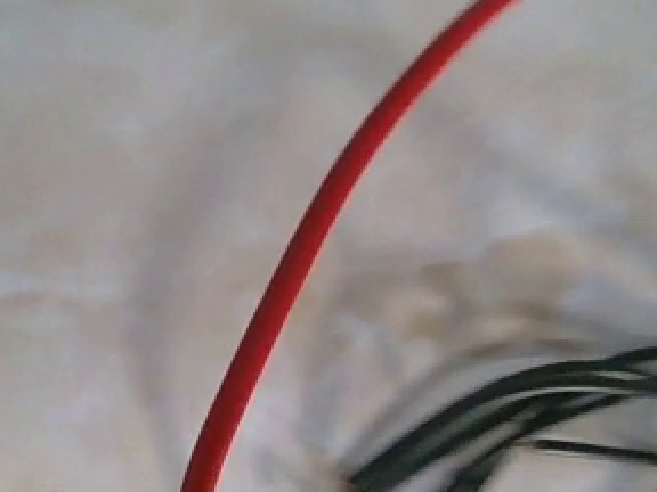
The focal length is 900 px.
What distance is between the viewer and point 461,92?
0.203m

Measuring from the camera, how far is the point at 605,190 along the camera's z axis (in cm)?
22.1

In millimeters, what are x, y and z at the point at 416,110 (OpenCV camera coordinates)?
(18, -29, 198)

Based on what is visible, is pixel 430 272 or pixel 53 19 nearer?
pixel 53 19

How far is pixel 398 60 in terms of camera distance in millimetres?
196

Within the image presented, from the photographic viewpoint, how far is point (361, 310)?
0.616 feet

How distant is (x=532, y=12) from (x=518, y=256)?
2.18 inches

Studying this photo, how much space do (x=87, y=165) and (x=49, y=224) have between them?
0.013 m

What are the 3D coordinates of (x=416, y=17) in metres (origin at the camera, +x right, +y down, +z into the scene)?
(0.018, -0.049, 0.199)

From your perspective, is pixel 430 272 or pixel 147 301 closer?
pixel 147 301

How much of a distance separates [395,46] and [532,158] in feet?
0.135

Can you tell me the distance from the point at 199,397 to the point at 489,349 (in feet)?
0.221

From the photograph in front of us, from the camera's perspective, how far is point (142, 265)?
166mm

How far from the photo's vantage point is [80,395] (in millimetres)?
159

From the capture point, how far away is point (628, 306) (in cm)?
22.2

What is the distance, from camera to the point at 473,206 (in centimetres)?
20.3

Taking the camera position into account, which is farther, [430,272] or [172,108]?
[430,272]

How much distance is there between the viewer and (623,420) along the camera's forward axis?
8.63 inches

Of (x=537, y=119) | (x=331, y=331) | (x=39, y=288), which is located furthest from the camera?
(x=537, y=119)

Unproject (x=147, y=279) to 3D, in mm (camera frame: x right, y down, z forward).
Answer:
(-34, 6, 166)

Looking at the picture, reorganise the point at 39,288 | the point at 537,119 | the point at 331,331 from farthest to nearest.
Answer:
1. the point at 537,119
2. the point at 331,331
3. the point at 39,288

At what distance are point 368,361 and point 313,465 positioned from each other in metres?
0.024
